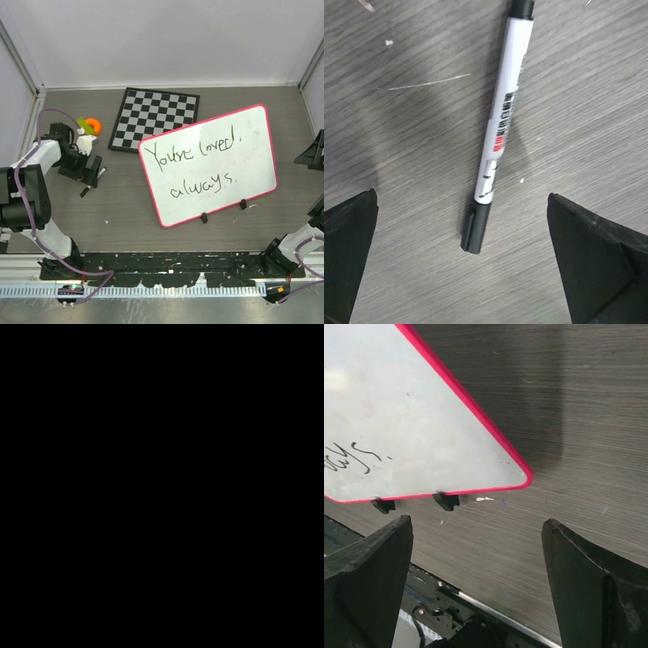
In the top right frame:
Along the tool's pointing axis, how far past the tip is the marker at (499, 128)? 0.8 inches
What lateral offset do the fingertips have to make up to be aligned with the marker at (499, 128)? 0.7 inches right
